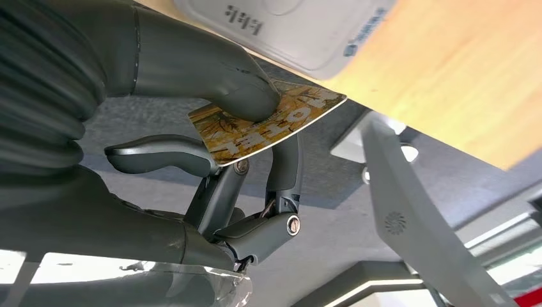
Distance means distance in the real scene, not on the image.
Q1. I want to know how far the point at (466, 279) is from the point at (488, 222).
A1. 259.2 cm.

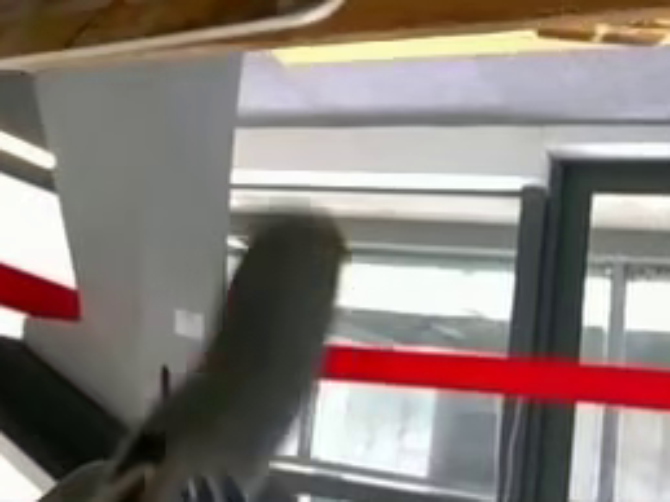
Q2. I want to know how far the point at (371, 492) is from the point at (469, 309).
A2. 70.3 cm.

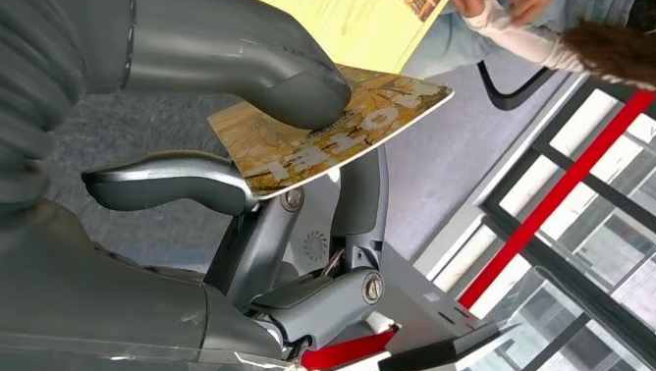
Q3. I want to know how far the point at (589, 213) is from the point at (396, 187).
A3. 167.9 cm.

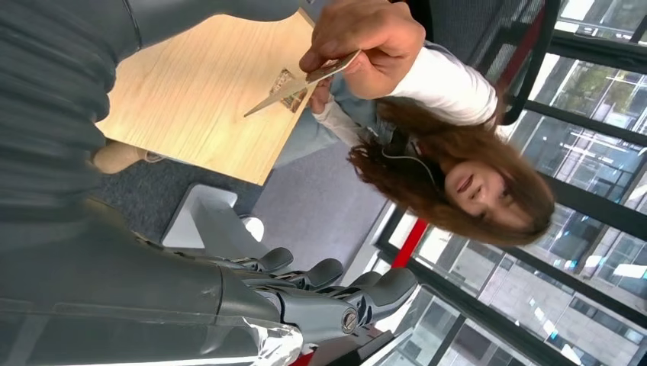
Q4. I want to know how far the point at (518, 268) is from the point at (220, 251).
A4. 292.1 cm.

